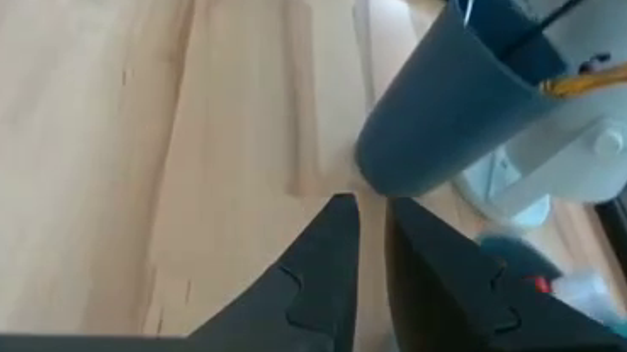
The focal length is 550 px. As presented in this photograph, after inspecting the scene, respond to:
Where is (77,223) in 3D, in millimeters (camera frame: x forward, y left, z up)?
(246, 104, -21)

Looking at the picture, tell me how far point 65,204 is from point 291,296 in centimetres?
21.1

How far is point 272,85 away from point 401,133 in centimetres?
9.7

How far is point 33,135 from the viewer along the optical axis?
10.22 inches

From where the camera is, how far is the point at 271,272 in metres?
0.073

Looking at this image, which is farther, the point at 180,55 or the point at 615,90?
the point at 180,55

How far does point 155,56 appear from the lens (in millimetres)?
328

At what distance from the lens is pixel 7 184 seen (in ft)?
0.788

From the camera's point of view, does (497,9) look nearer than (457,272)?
No

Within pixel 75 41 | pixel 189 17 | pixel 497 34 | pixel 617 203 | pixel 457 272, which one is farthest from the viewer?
pixel 617 203

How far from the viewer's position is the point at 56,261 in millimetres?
232

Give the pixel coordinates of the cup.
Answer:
[457, 114]

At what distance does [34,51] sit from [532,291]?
289mm

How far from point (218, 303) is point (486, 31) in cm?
22.3

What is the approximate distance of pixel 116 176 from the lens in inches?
10.62

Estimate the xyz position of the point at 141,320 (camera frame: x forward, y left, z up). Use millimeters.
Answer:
(236, 72, -61)

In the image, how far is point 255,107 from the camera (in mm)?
347

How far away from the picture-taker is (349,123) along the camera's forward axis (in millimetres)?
387
